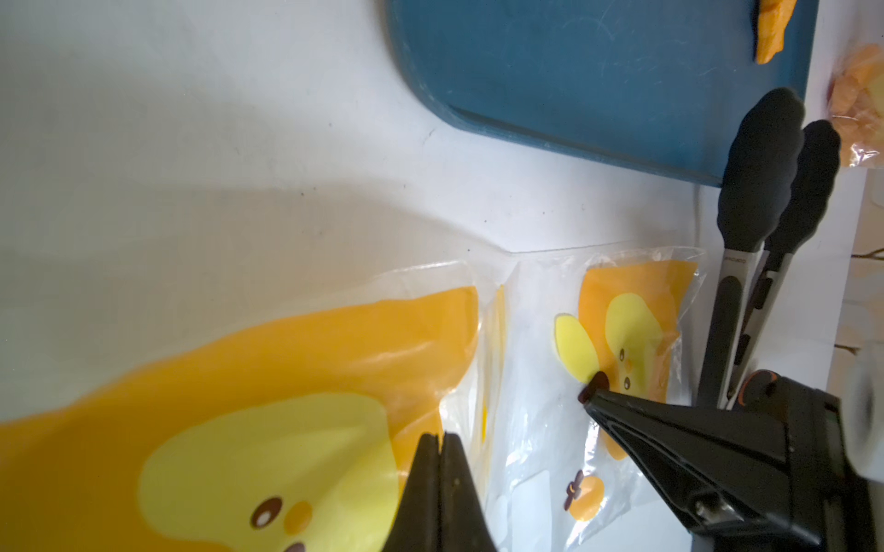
For the arm to point straight at the blue tray at <627, 83>, its up/down shift in the gripper's own frame is 9.9cm up.
Moving straight along its axis, the tool tip reaches the level of the blue tray at <627, 83> after 12.2cm.
